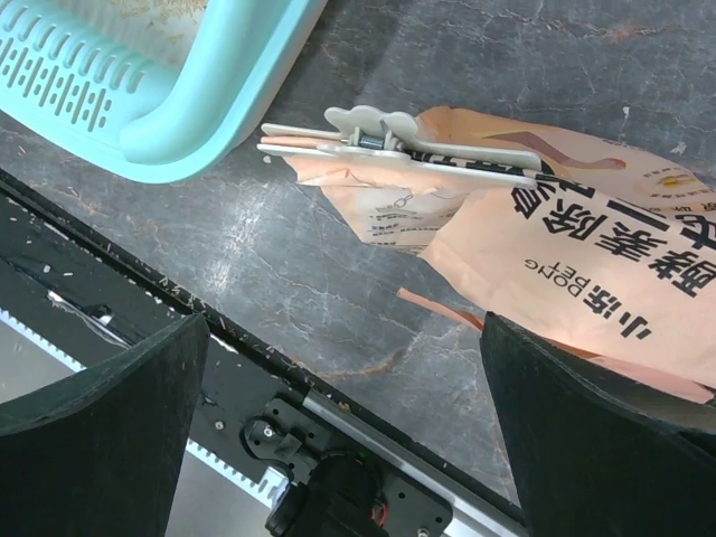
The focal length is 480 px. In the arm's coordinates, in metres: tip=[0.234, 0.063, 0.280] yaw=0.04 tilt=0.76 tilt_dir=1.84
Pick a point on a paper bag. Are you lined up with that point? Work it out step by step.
Paper bag: pixel (616, 257)
Going straight down, the gripper lands at: (408, 251)
Offset right in the image ~ 0.110 m
Offset up in the image ~ 0.011 m
Image right, in the arm's axes = (cos(yaw), sin(yaw)) = (cos(0.04), sin(0.04)) = (0.999, 0.040)
Image up, in the arm's axes = (-sin(yaw), cos(yaw)) = (-0.040, 0.999)
Move = offset right * image right + offset up * image up = 0.110 * (0.999, 0.040) + 0.011 * (-0.040, 0.999) = (0.109, 0.015) m
Goal = tip + move = (0.234, 0.063) + (0.109, 0.015) = (0.343, 0.078) m
Distance to move = sqrt(0.109**2 + 0.015**2) = 0.110 m
Lined up (within 0.02 m)? 0.110 >= 0.02, so no
